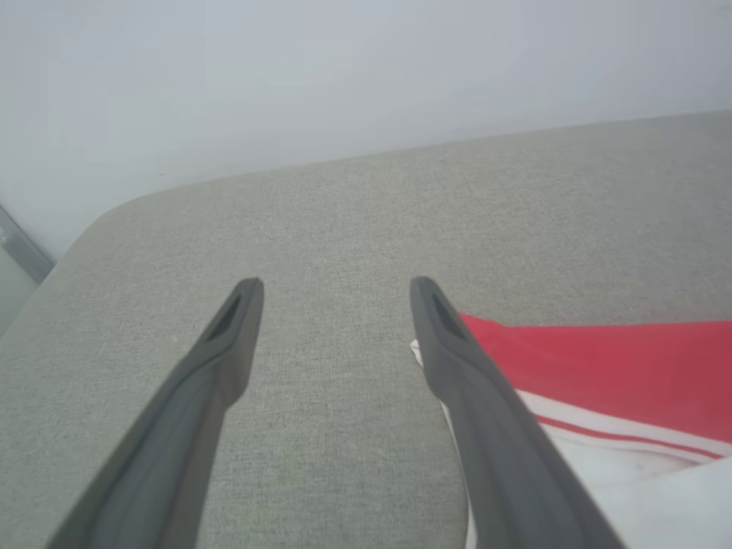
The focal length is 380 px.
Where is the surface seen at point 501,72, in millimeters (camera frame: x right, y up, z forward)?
(209, 312, 564)

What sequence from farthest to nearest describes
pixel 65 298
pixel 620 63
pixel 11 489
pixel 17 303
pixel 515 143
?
pixel 17 303, pixel 620 63, pixel 515 143, pixel 65 298, pixel 11 489

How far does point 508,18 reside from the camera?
0.514 m

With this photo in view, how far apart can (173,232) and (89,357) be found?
0.506ft

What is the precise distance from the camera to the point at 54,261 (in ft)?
2.636

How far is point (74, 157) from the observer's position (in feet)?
2.057

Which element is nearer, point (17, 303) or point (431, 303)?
point (431, 303)

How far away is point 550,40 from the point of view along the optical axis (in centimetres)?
53.5

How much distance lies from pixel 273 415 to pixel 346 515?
0.070 m

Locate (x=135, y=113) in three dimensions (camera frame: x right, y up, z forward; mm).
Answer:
(-379, 264, 580)

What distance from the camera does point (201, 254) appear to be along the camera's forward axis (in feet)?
1.141

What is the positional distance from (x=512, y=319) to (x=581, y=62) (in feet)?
1.724

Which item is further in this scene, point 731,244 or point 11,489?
point 731,244

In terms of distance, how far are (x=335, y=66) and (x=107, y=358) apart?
49.0 cm

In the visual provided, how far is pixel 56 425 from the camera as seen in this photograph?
0.244 meters

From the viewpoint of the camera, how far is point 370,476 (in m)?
0.201

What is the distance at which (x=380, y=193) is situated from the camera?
1.248ft

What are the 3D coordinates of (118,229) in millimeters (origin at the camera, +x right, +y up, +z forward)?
(-287, 52, 415)

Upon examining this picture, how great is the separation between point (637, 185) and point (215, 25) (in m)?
0.556

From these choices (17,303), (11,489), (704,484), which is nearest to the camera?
(704,484)

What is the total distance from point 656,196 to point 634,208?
29mm

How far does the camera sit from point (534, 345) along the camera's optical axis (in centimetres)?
23.2
